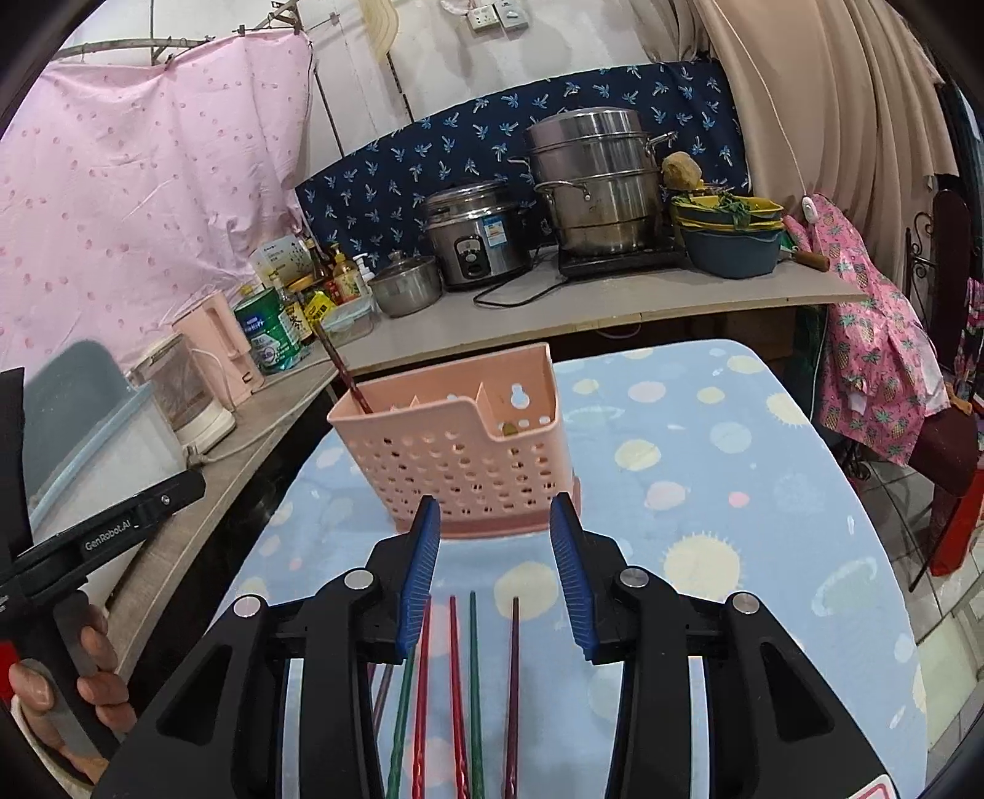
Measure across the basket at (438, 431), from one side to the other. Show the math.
Actual span ≈ 15.7 cm
Edges: (434, 366), (472, 536)
Span in the image = √((472 − 434)² + (536 − 366)²) = 174 px
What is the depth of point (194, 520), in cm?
38.2
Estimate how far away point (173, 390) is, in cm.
62.4
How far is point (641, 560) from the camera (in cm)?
26.7
